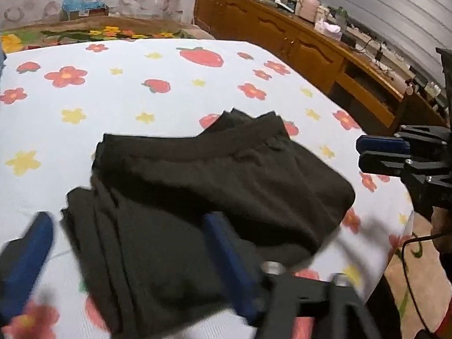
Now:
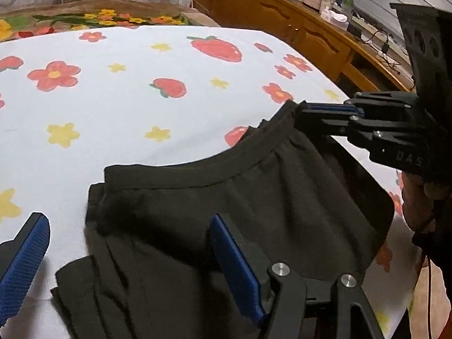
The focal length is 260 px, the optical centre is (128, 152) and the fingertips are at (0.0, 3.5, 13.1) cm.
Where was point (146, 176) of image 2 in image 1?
[135, 145]
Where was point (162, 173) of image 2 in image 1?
[148, 145]
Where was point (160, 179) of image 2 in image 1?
[147, 149]
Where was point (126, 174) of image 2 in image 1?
[120, 142]
